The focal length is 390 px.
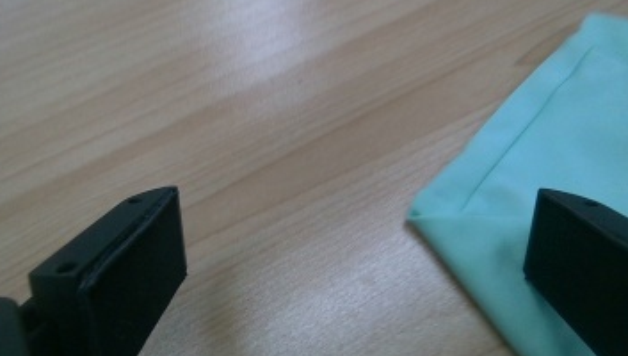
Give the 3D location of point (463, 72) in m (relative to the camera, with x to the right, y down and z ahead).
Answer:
(0.055, -0.039, 0.142)

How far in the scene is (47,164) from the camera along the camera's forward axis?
0.456 ft

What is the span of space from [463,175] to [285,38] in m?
0.092

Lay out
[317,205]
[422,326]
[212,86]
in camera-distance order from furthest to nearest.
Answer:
[212,86], [317,205], [422,326]

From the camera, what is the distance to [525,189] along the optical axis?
4.39 inches

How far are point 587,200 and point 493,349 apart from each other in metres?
0.043

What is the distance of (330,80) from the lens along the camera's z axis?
14.6 cm

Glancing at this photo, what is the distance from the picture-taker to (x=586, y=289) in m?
0.071

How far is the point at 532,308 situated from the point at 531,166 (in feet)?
0.142

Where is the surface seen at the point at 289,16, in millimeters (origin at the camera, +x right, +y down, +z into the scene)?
(-11, -70, 167)

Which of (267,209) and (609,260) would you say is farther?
(267,209)

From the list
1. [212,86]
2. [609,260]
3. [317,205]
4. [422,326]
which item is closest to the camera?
[609,260]

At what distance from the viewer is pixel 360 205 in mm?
118

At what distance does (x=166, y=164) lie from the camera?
134 millimetres

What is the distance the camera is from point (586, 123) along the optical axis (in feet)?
0.391

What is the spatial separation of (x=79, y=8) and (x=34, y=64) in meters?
0.039

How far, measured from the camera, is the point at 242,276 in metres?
0.110

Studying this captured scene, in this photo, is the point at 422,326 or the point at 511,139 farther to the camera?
the point at 511,139

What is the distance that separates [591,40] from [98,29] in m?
0.200

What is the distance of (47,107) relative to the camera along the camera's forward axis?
15.4 cm

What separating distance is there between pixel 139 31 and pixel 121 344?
149 millimetres

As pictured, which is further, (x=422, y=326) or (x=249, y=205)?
(x=249, y=205)

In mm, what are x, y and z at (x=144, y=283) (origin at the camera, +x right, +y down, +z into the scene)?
(-32, 20, 73)
